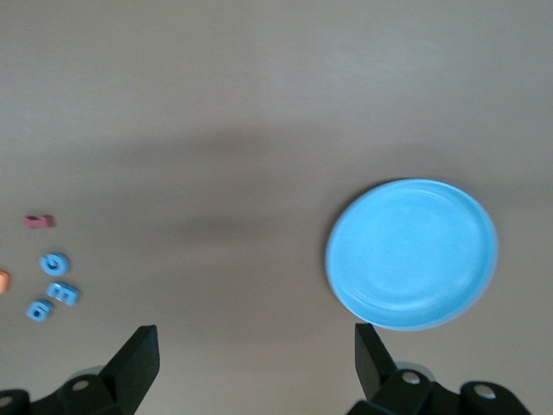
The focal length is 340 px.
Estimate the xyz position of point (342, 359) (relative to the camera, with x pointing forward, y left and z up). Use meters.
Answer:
(0.473, -0.091, -0.214)

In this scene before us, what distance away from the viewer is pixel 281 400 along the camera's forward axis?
0.50 metres

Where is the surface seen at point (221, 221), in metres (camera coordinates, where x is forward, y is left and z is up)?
(0.423, 0.072, -0.016)

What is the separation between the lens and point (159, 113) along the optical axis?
388 mm

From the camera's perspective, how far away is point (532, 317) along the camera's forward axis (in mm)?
439

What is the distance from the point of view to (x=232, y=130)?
38.9 cm

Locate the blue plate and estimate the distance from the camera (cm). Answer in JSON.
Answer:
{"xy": [413, 253], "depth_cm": 41.8}

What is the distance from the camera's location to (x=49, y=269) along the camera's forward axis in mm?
449

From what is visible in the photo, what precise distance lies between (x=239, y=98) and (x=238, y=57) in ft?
0.14

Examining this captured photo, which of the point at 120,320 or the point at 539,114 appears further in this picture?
the point at 120,320

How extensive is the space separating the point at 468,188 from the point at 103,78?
445 millimetres

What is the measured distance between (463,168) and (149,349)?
383mm

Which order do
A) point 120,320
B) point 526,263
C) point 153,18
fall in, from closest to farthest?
point 153,18 < point 526,263 < point 120,320

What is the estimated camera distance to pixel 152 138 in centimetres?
39.7

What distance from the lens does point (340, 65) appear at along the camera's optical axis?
363mm

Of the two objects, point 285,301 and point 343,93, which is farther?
point 285,301

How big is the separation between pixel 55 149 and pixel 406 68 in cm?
42.2

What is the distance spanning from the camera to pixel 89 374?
110 millimetres
